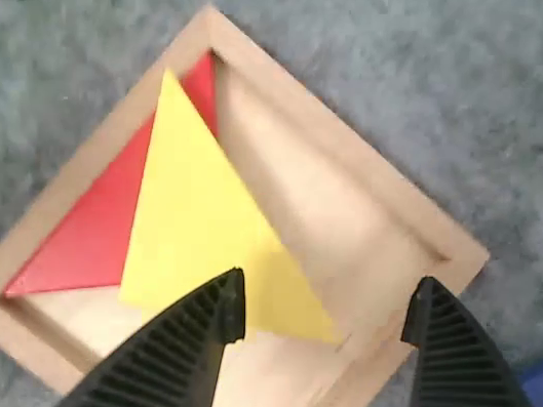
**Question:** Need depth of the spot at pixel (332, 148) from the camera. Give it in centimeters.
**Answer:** Looks like 14.9 centimeters.

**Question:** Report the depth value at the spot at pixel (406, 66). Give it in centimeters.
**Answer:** 16.1 centimeters or so.

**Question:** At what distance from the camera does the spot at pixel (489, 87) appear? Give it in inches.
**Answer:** I'd say 6.4 inches.

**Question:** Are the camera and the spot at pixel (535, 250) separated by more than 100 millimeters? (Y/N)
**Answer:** Y

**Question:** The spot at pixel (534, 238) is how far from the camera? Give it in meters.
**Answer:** Roughly 0.166 meters.

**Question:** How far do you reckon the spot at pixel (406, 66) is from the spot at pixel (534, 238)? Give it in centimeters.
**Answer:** That's roughly 7.6 centimeters.

